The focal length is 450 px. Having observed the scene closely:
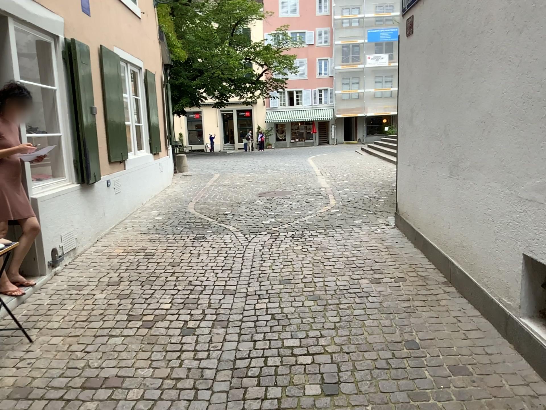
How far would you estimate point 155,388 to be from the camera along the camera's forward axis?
248cm

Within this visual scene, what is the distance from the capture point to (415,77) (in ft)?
14.3

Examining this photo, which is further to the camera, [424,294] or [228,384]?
[424,294]

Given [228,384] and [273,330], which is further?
[273,330]

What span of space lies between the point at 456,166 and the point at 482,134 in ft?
1.49

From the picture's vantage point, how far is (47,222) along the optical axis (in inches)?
171

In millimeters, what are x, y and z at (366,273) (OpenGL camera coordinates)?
(862, -597, -3982)

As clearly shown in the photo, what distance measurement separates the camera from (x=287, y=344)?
2.87m

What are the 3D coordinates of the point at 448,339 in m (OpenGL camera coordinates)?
(1.09, -0.82, -2.77)

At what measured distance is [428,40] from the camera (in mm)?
3928

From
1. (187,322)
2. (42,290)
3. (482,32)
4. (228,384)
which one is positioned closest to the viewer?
(228,384)

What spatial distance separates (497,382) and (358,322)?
0.94 m

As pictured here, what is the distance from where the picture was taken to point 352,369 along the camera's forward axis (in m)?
2.54

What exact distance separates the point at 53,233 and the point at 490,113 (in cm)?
387

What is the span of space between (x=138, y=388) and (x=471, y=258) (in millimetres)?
2285

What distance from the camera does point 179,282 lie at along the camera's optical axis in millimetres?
4059

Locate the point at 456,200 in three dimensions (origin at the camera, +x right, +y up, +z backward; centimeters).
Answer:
(139, 3, -335)

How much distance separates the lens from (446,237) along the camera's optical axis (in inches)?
142

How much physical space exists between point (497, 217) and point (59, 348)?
284 cm

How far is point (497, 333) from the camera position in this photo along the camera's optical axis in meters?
2.80

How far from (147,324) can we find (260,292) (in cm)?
96

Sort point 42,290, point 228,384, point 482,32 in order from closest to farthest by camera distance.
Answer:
point 228,384 < point 482,32 < point 42,290
